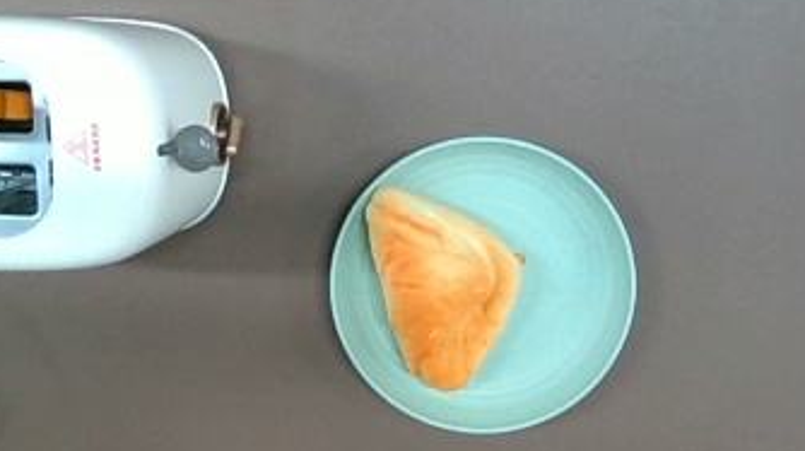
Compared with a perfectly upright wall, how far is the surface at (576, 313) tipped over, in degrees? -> 80
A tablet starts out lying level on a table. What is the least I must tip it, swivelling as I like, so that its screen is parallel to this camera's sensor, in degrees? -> 10
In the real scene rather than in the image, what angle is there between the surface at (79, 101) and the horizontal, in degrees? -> 5
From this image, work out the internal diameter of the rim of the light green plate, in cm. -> 19
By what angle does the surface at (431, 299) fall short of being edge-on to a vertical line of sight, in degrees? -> 78
